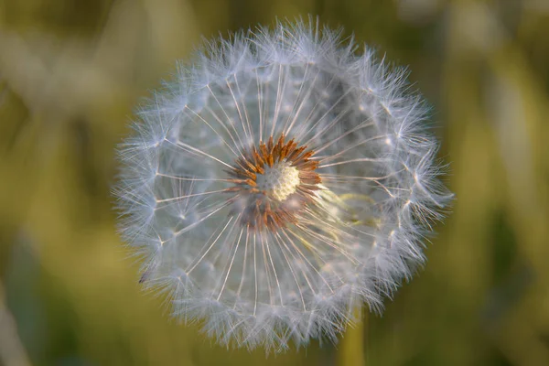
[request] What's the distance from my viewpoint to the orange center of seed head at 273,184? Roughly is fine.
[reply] 4 inches from the camera.
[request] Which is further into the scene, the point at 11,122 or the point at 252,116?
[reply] The point at 11,122, by depth.
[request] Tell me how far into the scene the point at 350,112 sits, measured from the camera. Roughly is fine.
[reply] 4 inches or so.
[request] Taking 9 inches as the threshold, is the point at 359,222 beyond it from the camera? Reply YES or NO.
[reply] NO
